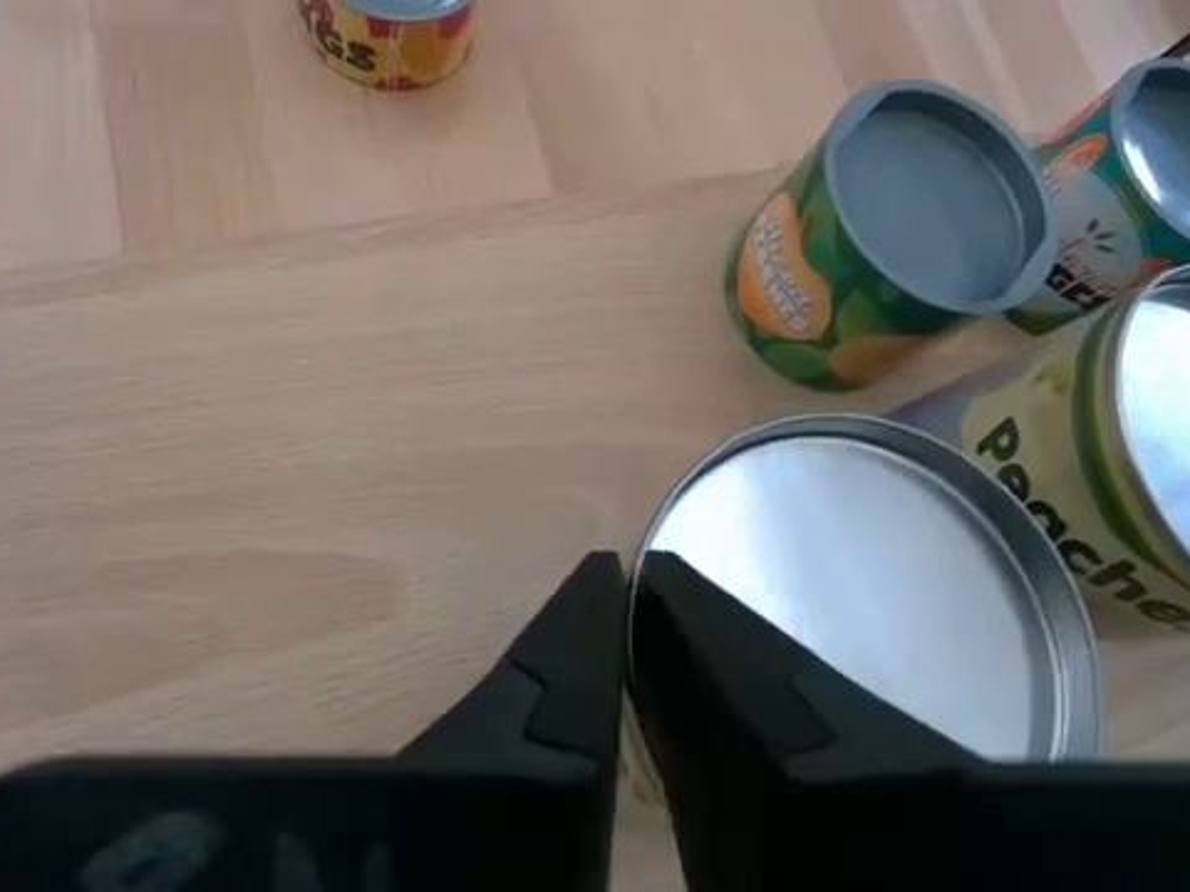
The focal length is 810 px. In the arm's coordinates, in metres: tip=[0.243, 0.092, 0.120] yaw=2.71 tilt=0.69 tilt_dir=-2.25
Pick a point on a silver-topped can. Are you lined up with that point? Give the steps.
Silver-topped can: at (1163, 432)
Spot straight below the gripper: (535, 633)
Offset right in the image ≈ 0.093 m
Offset up in the image ≈ 0.028 m
Image right, in the arm's axes = (cos(yaw), sin(yaw)) = (cos(2.71), sin(2.71)) = (-0.908, 0.418)
Image up, in the arm's axes = (-sin(yaw), cos(yaw)) = (-0.418, -0.908)
Move = offset right * image right + offset up * image up = 0.093 * (-0.908, 0.418) + 0.028 * (-0.418, -0.908) = (-0.096, 0.013) m
Goal = tip + move = (0.243, 0.092) + (-0.096, 0.013) = (0.147, 0.105) m
Distance to move = sqrt((-0.096)^2 + 0.013^2) = 0.097 m
Lined up (within 0.02 m)? 0.097 >= 0.02, so no
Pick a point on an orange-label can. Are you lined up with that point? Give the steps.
Orange-label can: at (392, 40)
Spot straight below the gripper: (535, 633)
Offset right in the image ≈ -0.047 m
Offset up in the image ≈ 0.191 m
Image right, in the arm's axes = (cos(yaw), sin(yaw)) = (cos(2.71), sin(2.71)) = (-0.908, 0.418)
Image up, in the arm's axes = (-sin(yaw), cos(yaw)) = (-0.418, -0.908)
Move = offset right * image right + offset up * image up = -0.047 * (-0.908, 0.418) + 0.191 * (-0.418, -0.908) = (-0.037, -0.193) m
Goal = tip + move = (0.243, 0.092) + (-0.037, -0.193) = (0.206, -0.101) m
Distance to move = sqrt((-0.037)^2 + (-0.193)^2) = 0.197 m
Lined up (within 0.02 m)? 0.197 >= 0.02, so no
